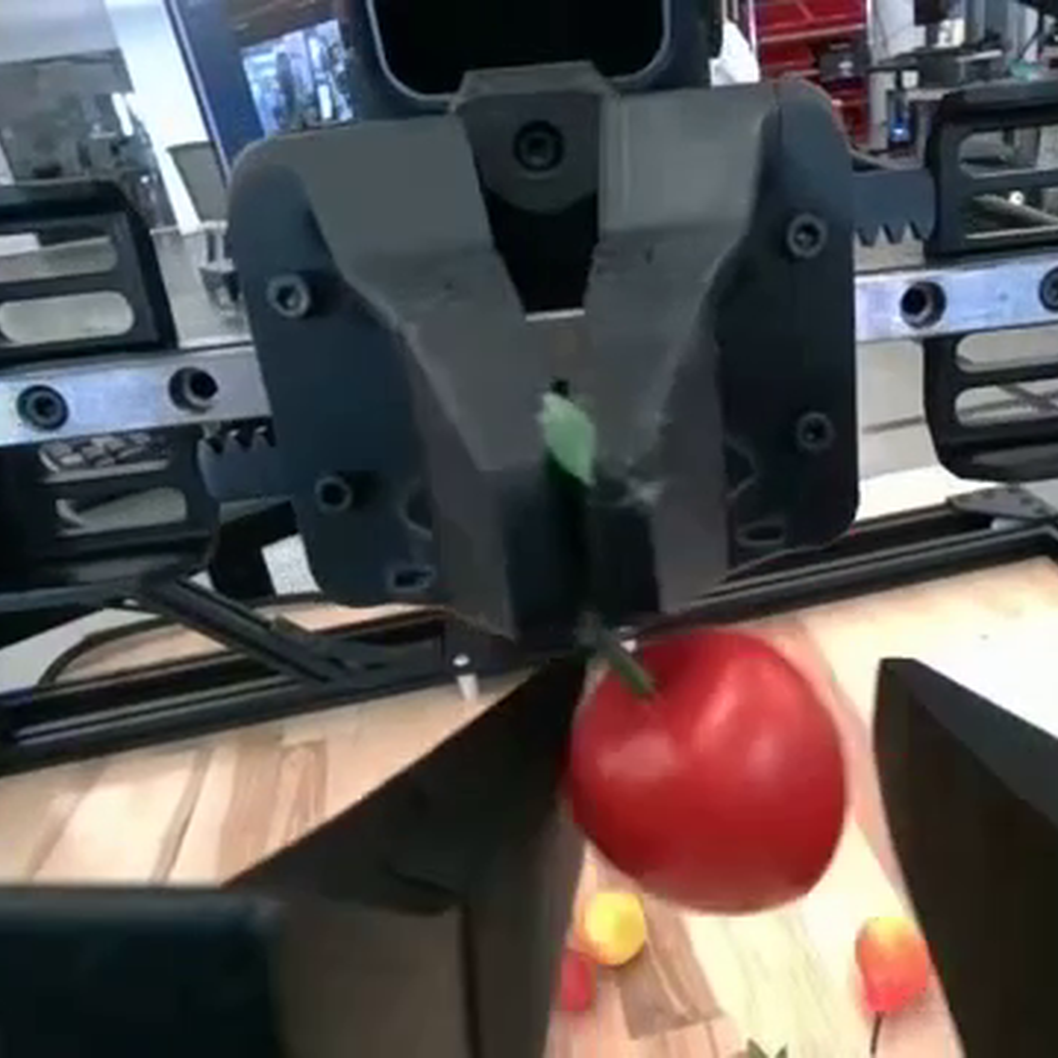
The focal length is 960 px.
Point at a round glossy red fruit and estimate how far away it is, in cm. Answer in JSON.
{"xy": [709, 768], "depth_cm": 8.2}
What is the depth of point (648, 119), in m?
0.113
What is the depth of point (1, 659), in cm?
71.8
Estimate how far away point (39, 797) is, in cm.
57.3
